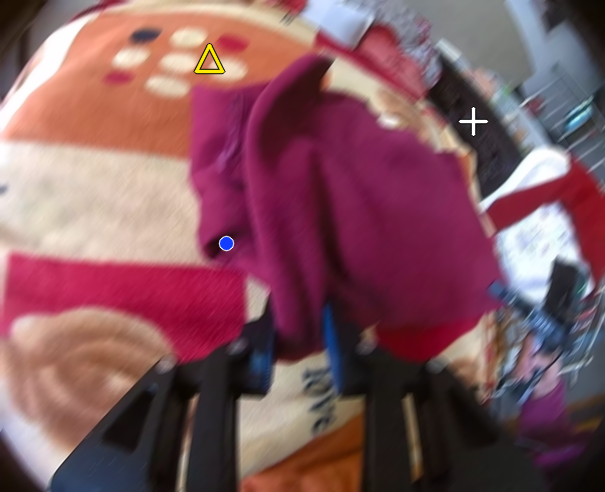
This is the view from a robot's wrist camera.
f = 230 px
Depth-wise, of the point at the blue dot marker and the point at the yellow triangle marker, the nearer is the point at the blue dot marker.
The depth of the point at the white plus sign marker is 85.6cm.
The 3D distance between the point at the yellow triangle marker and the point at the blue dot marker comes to 20.6cm.
